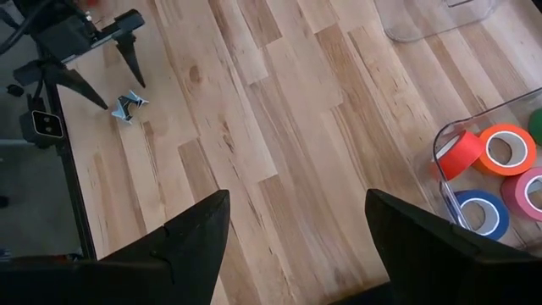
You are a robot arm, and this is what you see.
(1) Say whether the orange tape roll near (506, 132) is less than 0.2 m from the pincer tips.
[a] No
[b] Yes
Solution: a
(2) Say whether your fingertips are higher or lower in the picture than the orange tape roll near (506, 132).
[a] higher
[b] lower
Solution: b
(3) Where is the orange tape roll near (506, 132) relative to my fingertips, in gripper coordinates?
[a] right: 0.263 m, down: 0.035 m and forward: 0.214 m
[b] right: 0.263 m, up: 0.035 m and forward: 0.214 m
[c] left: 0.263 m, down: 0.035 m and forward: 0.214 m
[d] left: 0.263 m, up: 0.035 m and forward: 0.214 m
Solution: a
